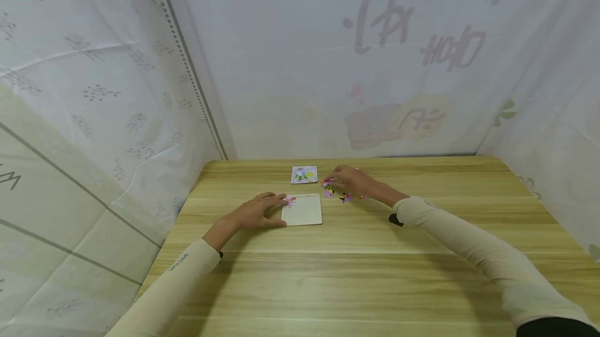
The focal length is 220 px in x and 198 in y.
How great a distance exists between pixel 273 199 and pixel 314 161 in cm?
23.3

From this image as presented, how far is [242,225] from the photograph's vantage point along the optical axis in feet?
1.651

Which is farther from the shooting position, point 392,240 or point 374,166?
point 374,166

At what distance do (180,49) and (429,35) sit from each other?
552 mm

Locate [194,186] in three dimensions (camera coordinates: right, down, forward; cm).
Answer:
(-35.4, 6.4, 69.1)

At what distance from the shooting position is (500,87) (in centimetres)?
57.3

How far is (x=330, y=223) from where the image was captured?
58.1 centimetres

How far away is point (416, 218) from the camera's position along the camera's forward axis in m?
0.442

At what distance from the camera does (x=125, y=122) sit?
1.500ft

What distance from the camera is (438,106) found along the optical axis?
621mm

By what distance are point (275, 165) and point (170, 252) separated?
0.396 meters

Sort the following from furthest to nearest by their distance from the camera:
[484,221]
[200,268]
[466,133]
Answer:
[466,133] → [484,221] → [200,268]

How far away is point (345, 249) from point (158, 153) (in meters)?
0.529

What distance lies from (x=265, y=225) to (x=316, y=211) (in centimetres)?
14.6

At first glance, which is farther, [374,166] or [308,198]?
[374,166]

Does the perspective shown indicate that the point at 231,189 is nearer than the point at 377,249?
No

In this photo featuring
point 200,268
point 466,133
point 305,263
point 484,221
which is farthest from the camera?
point 466,133

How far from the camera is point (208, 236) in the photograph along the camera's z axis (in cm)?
44.8

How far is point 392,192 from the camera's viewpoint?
51.3 cm

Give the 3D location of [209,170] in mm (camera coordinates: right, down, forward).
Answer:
(-328, 10, 738)

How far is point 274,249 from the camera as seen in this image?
53.5 centimetres

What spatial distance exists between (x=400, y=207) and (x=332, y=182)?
0.745ft

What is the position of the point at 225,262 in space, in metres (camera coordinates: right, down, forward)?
(-0.191, 0.250, 0.519)
